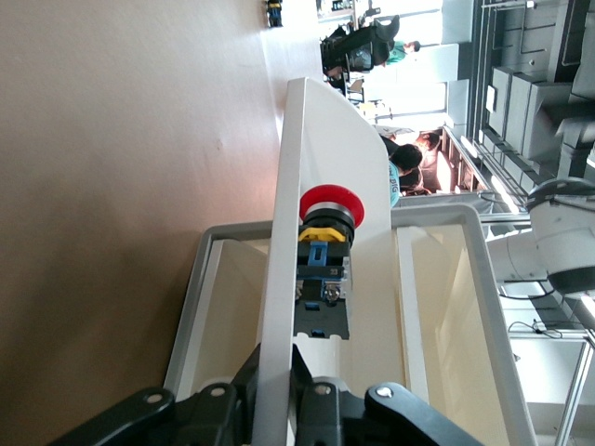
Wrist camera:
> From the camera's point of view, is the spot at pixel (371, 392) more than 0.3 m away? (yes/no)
No.
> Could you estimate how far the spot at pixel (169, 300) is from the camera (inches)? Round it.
13 in.
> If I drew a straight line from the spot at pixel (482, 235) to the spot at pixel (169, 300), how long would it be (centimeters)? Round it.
29 cm.
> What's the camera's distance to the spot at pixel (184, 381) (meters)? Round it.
0.32 m.
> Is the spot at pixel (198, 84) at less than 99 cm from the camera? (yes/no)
Yes.
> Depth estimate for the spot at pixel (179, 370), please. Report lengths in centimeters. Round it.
32 cm.
